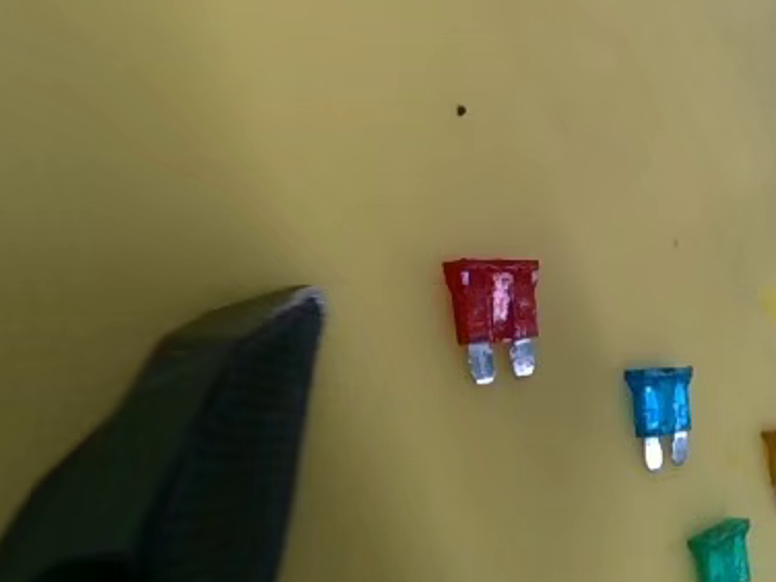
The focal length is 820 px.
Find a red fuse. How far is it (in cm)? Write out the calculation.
Location: (496, 312)
Edge pixels: (491, 261), (491, 380)
Size in the image = 380 − 261 = 119 px
Real size ≈ 1.9 cm
Depth = focal length × real size ÷ size in the image = 820 × 1.9 ÷ 119 = 13.1 cm
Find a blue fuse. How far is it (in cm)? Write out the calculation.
Location: (661, 391)
Edge pixels: (658, 368), (658, 467)
Size in the image = 467 − 368 = 99 px
Real size ≈ 1.9 cm
Depth = focal length × real size ÷ size in the image = 820 × 1.9 ÷ 99 = 15.7 cm
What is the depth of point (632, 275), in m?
0.17
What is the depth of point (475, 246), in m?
0.14
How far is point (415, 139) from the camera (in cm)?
13.1
